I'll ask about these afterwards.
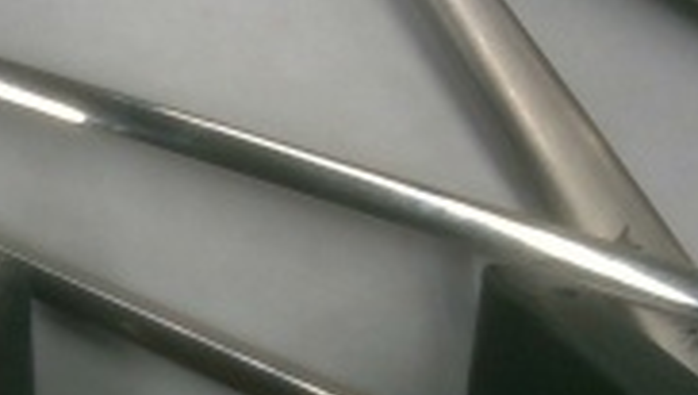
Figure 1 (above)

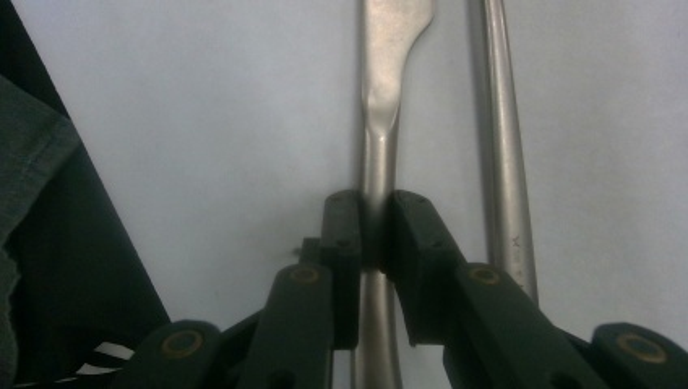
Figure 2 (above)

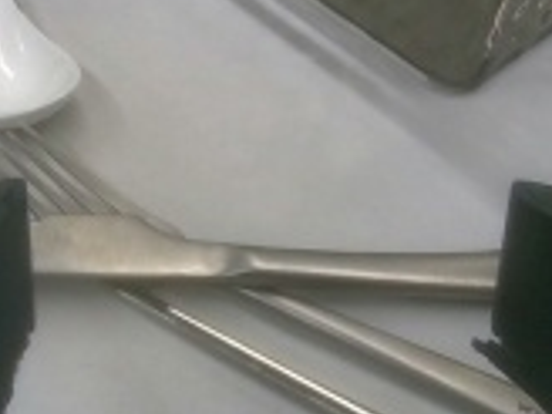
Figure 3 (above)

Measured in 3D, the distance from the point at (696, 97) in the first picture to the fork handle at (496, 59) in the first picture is 3 cm.
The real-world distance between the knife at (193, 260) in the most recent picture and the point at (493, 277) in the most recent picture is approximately 8 cm.
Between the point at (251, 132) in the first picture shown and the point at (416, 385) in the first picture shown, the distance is 4 cm.
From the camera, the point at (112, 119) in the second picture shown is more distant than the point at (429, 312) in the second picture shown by 3 cm.
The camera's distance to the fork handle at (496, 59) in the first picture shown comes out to 11 cm.
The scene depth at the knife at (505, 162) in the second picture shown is 11 cm.
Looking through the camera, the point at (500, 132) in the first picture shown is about 12 cm away.
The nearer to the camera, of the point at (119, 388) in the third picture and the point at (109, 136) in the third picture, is the point at (119, 388) in the third picture.
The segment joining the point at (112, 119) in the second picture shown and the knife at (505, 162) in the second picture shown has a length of 12 cm.
